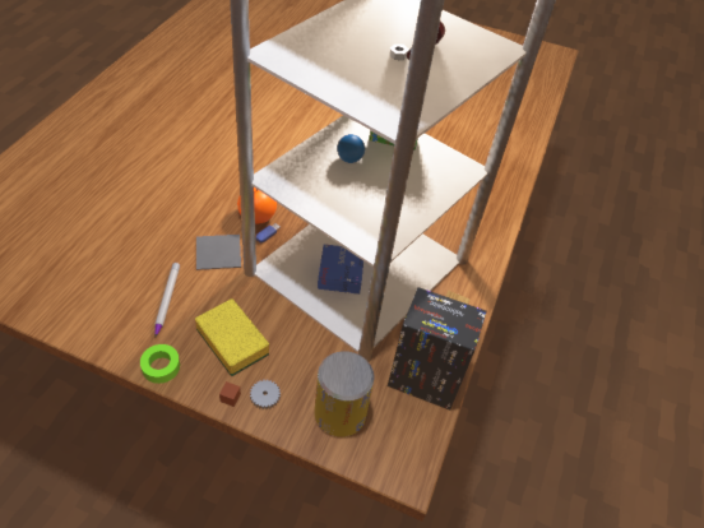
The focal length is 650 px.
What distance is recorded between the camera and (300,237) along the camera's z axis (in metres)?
1.148

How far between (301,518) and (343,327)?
2.214ft

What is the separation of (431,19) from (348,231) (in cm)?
36.3

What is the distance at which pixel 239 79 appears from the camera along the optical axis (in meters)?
0.799

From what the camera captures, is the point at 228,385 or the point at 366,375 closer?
the point at 366,375

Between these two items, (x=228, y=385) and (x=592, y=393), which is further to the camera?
(x=592, y=393)

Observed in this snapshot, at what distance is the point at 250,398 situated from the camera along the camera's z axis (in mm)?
935

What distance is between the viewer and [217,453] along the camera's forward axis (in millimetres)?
1574

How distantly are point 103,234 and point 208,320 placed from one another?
28.9 centimetres

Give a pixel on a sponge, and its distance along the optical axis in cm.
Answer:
(232,337), 96.8 cm

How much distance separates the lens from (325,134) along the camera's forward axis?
1.020 meters

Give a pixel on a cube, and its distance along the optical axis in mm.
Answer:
[230, 394], 916 mm

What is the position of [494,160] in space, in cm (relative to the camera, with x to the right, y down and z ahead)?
(20.9, -15.3, 97.0)

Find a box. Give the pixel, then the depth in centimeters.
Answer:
(339, 271), 106.7 centimeters

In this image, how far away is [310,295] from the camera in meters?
1.066

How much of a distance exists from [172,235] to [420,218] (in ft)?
1.520

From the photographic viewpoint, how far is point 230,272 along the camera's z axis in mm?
1089

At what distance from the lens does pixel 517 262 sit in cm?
207.8

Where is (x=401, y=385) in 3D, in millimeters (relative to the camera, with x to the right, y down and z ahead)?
(71, 178, 959)
